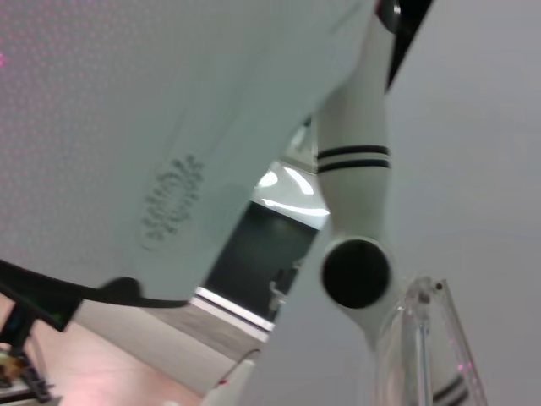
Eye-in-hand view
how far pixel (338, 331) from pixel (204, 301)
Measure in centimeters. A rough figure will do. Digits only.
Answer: 400
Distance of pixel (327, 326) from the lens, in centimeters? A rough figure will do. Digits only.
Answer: 77
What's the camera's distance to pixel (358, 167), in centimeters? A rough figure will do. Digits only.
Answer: 43
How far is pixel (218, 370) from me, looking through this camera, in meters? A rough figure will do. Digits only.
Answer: 3.74
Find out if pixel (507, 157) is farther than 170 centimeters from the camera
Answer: no
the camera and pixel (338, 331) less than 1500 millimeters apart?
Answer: yes
